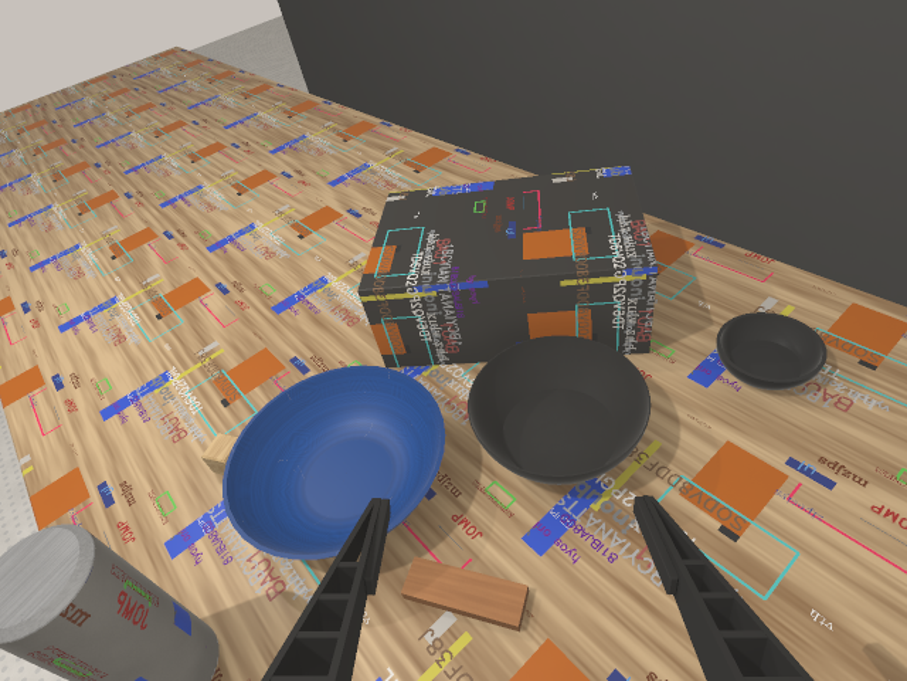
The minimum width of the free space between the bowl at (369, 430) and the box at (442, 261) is 3 cm.
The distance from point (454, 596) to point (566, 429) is 14 cm.
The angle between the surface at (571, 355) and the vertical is 24 deg.
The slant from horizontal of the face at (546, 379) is 54 deg.
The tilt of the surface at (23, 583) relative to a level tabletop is 0 deg.
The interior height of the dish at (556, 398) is 4 cm.
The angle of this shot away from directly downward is 47 deg.
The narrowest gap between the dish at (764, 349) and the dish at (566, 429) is 7 cm.
